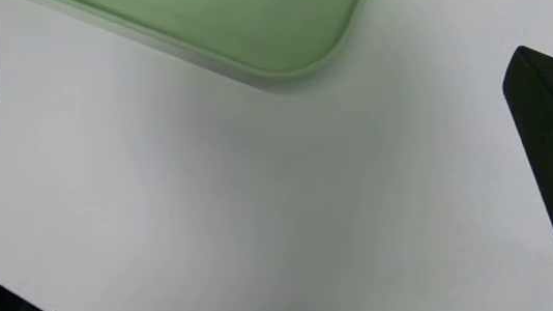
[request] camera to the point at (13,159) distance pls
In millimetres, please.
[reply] 336 millimetres
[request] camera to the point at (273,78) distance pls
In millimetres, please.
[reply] 313 millimetres
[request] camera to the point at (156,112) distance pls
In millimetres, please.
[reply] 326 millimetres
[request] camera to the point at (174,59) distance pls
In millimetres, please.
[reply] 328 millimetres
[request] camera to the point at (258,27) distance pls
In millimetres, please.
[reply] 322 millimetres
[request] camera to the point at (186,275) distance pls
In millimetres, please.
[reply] 311 millimetres
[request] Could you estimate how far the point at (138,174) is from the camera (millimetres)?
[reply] 322 millimetres
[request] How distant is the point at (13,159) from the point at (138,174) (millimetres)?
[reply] 70 millimetres
